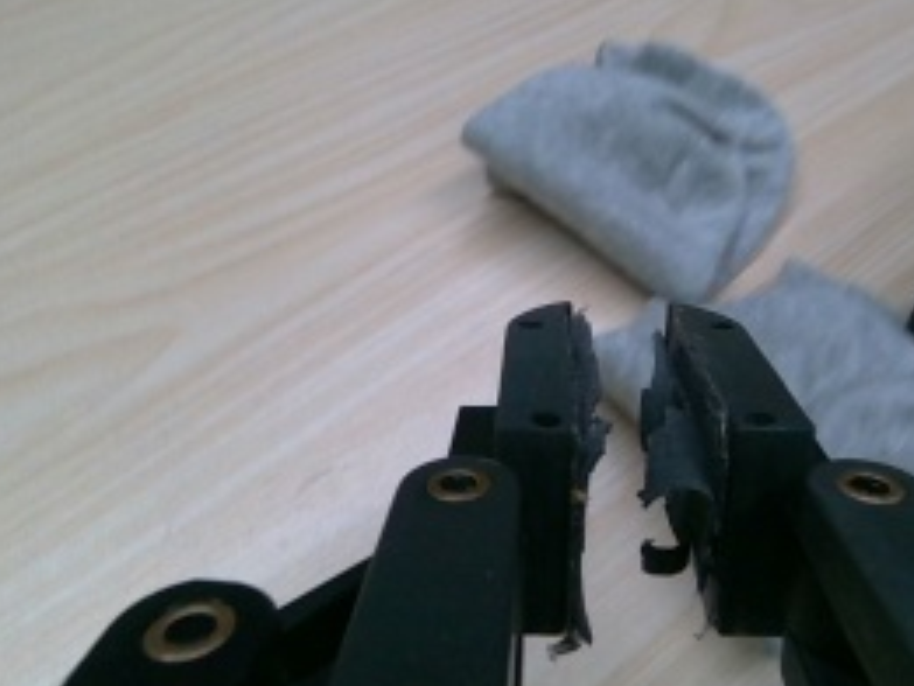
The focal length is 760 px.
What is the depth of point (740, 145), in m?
0.225
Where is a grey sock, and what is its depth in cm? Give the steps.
Location: (639, 141)
Endpoints: (543, 74), (766, 237)
Size in the image = √((766 - 543)² + (237 - 74)²) = 276 px
Real size ≈ 7.8 cm
Depth = focal length × real size / size in the image = 760 × 7.8 / 276 = 21.5 cm
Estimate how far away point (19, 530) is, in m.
0.161
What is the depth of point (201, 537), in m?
0.162
